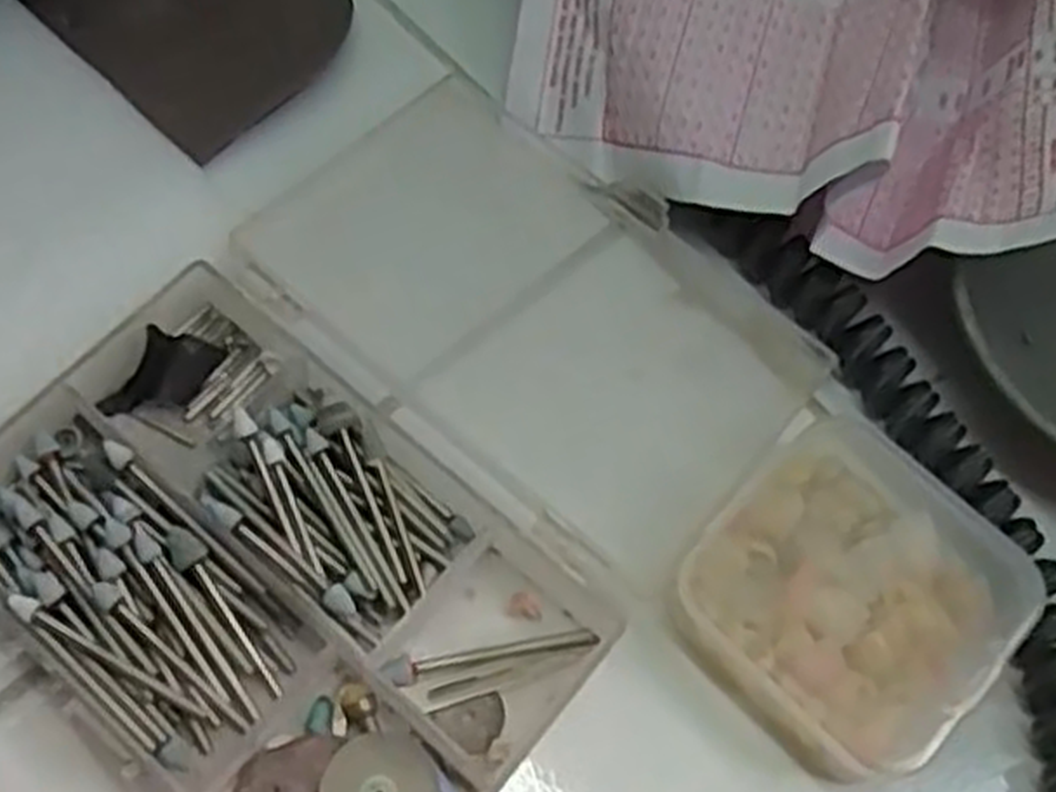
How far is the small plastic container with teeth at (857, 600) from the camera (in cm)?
22.8
